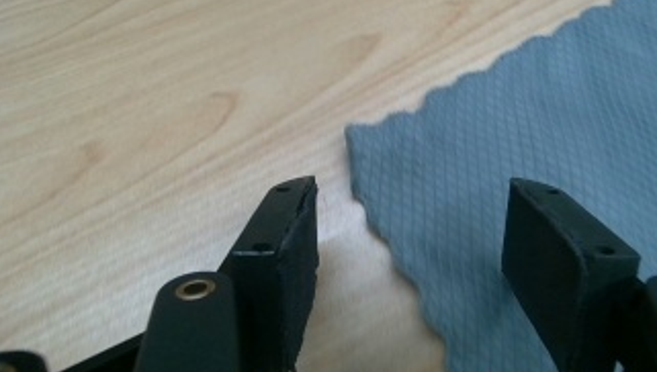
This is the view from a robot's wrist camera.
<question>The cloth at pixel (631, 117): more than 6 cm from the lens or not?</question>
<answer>Yes</answer>
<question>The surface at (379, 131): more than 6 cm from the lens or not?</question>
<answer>Yes</answer>
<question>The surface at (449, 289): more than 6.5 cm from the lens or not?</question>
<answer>Yes</answer>
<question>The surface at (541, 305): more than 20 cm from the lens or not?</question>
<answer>No</answer>
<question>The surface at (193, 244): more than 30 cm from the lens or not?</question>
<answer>No</answer>
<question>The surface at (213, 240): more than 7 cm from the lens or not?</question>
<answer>Yes</answer>
